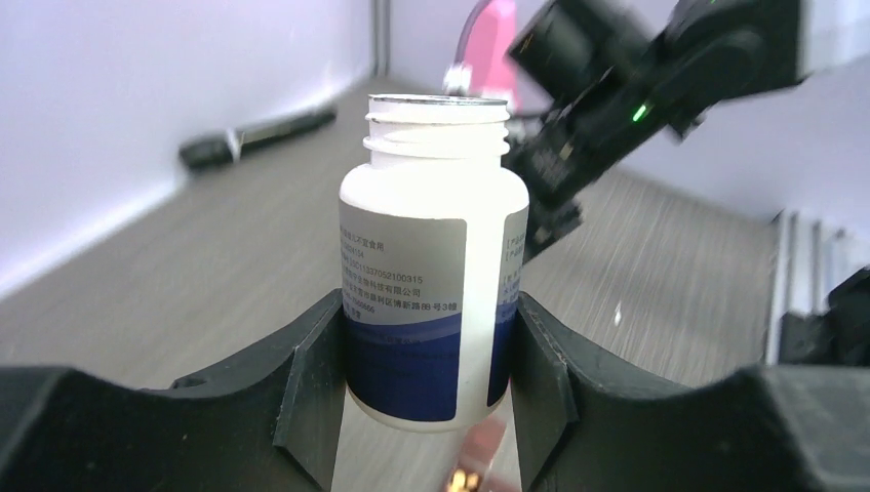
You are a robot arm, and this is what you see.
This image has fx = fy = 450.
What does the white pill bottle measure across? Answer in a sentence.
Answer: Side to side, the width of the white pill bottle is about 4.5 centimeters.
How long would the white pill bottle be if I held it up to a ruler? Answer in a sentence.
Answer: In real life, the white pill bottle is about 8.2 centimeters long.
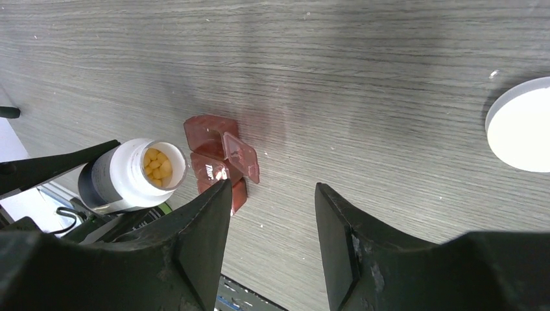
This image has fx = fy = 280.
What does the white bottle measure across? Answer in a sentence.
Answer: Side to side, the width of the white bottle is about 4.6 centimeters.
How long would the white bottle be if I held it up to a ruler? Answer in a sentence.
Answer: In real life, the white bottle is about 8.5 centimeters long.
